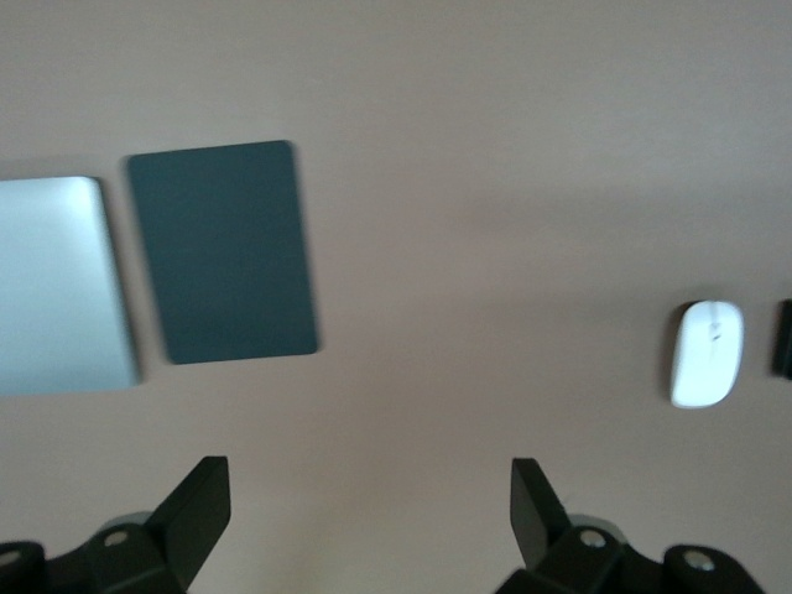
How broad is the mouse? ~6.4 cm.
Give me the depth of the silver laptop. ~47.1 cm.
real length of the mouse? ~11.1 cm.
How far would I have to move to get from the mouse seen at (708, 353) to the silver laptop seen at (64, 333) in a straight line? ~63.6 cm.
